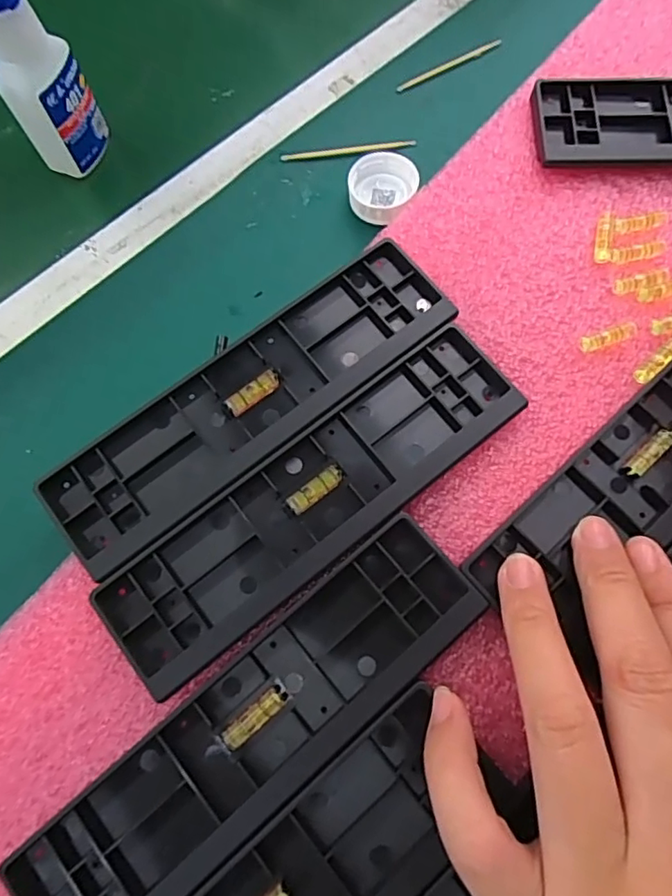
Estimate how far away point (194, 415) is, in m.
0.199
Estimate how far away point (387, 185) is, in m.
0.243
